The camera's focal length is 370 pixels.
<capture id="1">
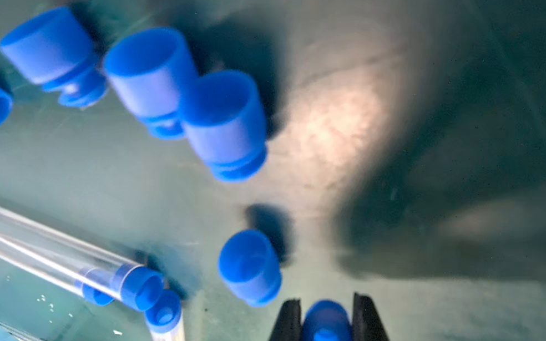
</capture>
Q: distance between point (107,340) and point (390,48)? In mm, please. 383
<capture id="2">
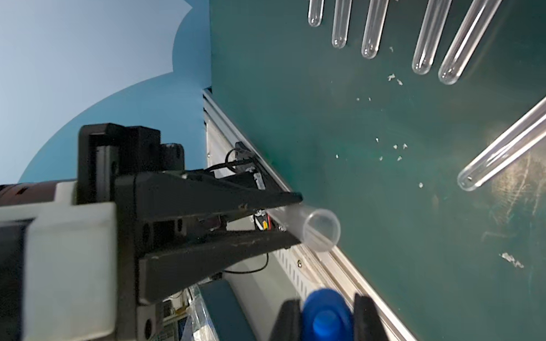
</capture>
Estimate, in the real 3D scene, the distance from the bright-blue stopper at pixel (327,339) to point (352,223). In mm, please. 303
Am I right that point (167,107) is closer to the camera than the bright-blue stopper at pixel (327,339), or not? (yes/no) No.
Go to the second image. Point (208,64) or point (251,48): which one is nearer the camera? point (251,48)
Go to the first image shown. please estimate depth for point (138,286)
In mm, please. 178
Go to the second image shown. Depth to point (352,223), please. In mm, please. 383
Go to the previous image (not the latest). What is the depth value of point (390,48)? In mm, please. 58
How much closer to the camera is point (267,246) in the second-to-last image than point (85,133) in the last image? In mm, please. 66
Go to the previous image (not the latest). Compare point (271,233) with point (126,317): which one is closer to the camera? point (271,233)
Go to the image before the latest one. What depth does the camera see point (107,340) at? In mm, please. 371
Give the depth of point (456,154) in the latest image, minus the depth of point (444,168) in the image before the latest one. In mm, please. 180
